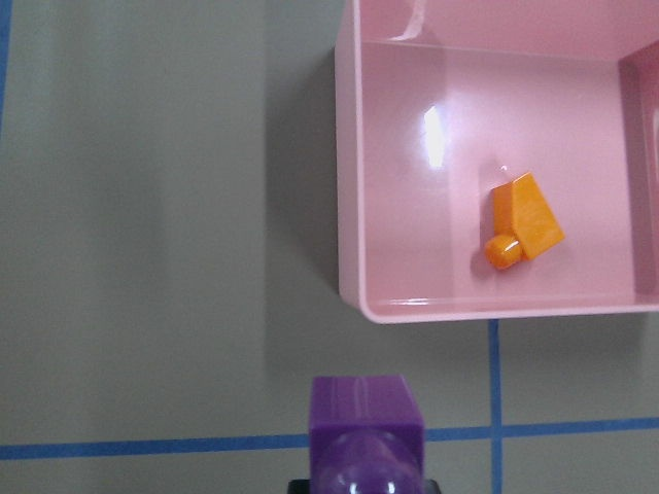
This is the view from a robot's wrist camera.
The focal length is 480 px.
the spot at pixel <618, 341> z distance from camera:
41.9 cm
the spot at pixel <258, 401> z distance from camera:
35.9 cm
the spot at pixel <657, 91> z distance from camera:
42.1 cm
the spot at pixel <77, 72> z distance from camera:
35.4 cm
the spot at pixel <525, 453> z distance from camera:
39.5 cm
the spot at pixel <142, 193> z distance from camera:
35.5 cm
